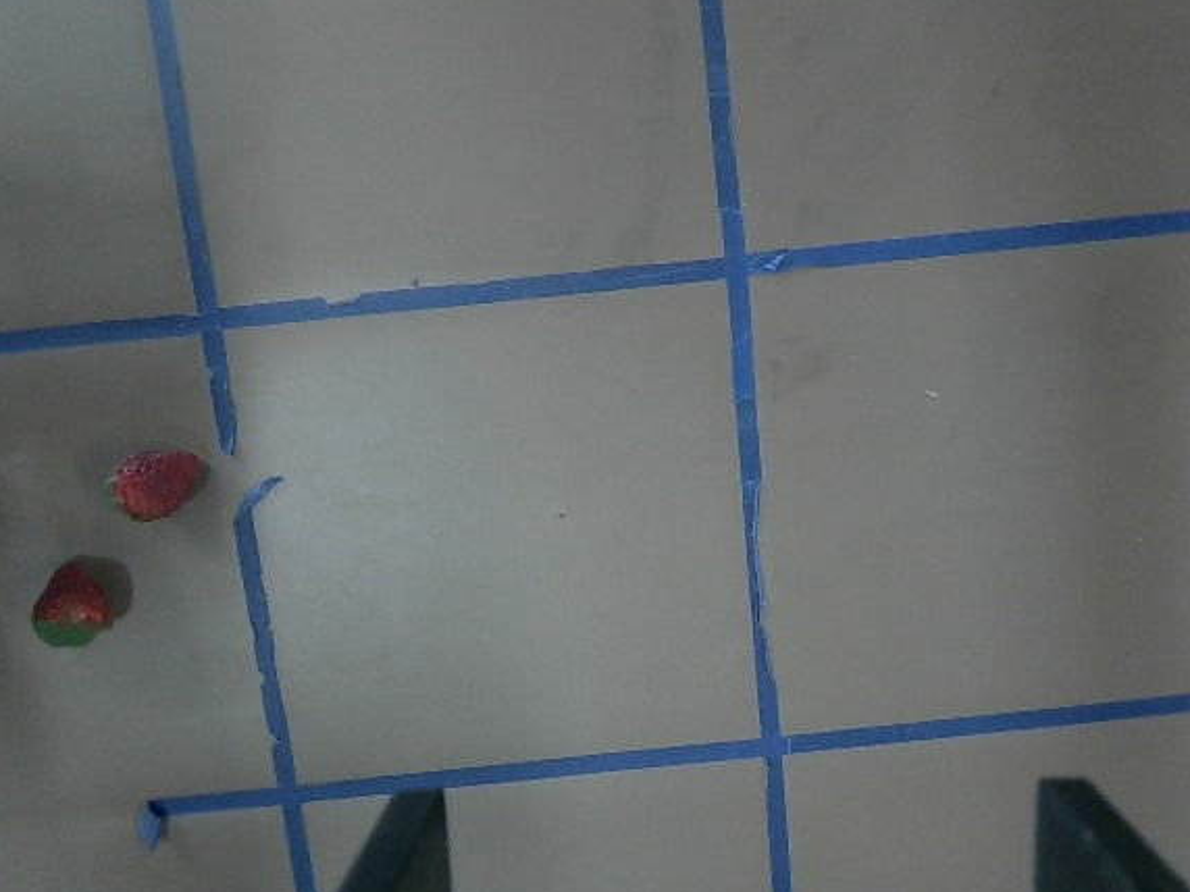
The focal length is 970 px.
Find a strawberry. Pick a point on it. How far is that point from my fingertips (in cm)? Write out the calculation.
Where the fingertips would meet: at (736, 806), depth ≈ 16.0 cm
Strawberry: at (152, 485), depth ≈ 43.2 cm
Ahead = object depth - fingertip depth = 43.2 - 16.0 = 27.2 cm
Right of the fingertips ≈ -24.0 cm
Down from the fingertips ≈ -4.6 cm
Straight-line distance = sqrt(ahead^2 + right^2 + down^2) = sqrt(27.2^2 + (-24.0)^2 + (-4.6)^2) = 36.6 cm
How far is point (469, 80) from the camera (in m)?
0.43
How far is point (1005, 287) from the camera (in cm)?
45.0
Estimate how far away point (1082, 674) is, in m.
0.48
